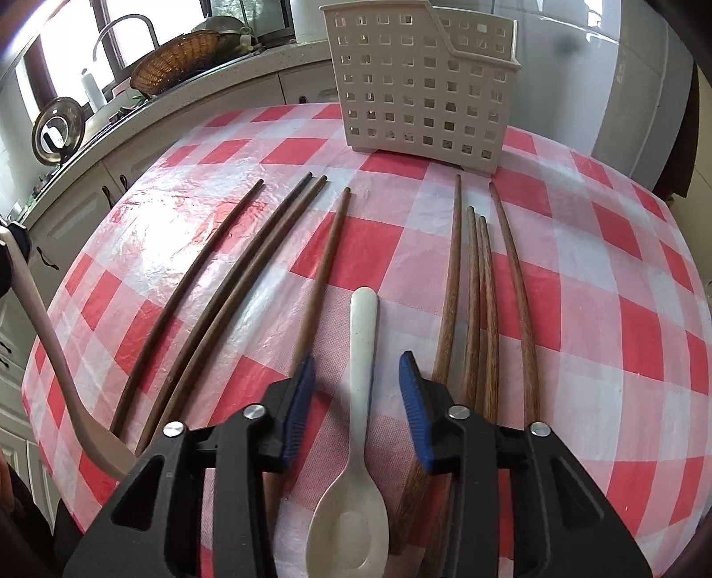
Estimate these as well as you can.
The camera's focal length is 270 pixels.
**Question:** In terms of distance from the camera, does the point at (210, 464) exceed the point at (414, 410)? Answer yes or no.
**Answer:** no

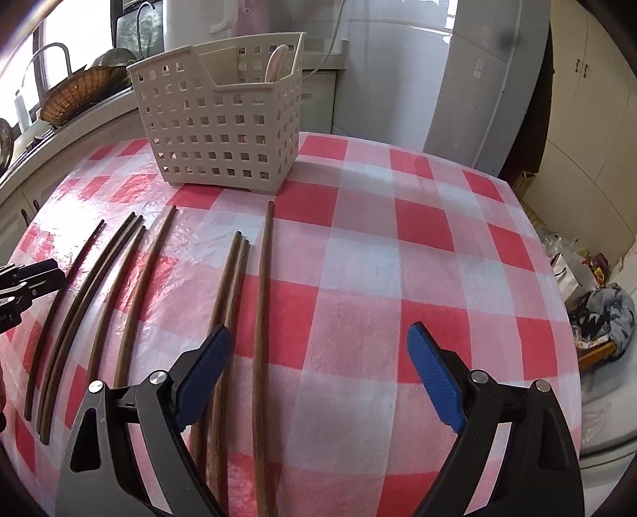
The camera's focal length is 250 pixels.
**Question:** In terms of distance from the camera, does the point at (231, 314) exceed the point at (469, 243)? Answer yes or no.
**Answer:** no

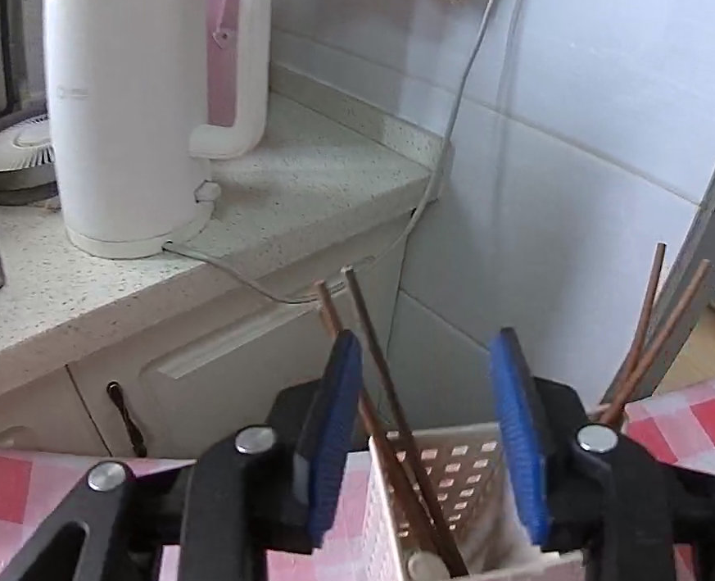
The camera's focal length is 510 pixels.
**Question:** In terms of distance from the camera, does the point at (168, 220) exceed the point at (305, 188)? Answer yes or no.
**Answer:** no

